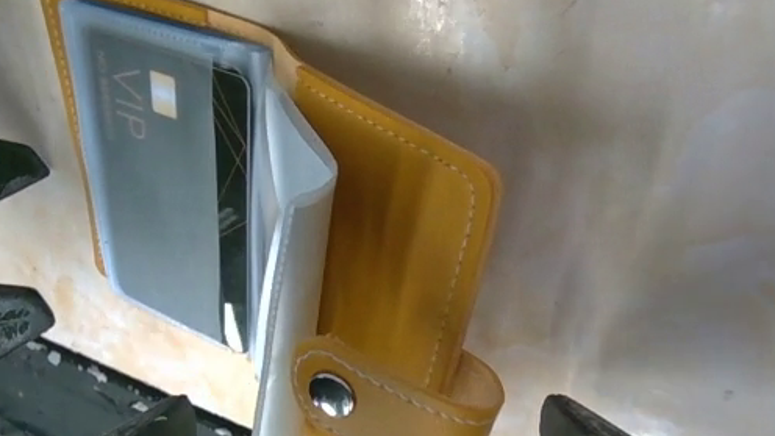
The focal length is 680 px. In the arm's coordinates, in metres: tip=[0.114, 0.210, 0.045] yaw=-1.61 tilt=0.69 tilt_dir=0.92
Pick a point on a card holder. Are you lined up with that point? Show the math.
Card holder: at (378, 394)
Spot straight below the gripper: (442, 342)
Gap right in the image ~ 0.013 m (measured parallel to the ground, though from here the point appears left of the landing spot)
Gap up in the image ~ 0.018 m (measured parallel to the ground, though from here the point appears below the landing spot)
Image right, in the arm's axes = (cos(yaw), sin(yaw)) = (cos(-1.61), sin(-1.61)) = (-0.039, -0.999)
Image up, in the arm's axes = (-sin(yaw), cos(yaw)) = (0.999, -0.039)
Move = gap right * image right + gap up * image up = 0.013 * (-0.039, -0.999) + 0.018 * (0.999, -0.039) = (0.017, -0.014) m
New position = tip + move = (0.114, 0.210) + (0.017, -0.014) = (0.131, 0.196) m
Length of the move = sqrt(0.017**2 + (-0.014)**2) = 0.022 m
Lined up (within 0.02 m)? 0.022 >= 0.02, so no
